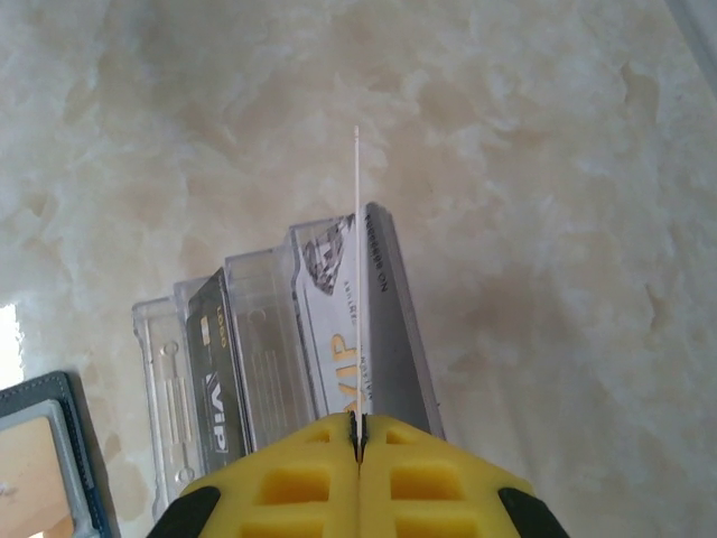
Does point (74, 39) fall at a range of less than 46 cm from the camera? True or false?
true
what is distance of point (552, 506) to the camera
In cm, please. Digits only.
22.7
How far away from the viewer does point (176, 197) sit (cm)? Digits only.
24.4
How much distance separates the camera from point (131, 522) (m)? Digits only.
0.202
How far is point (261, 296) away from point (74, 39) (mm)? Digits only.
222
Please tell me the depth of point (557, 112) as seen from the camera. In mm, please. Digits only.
289
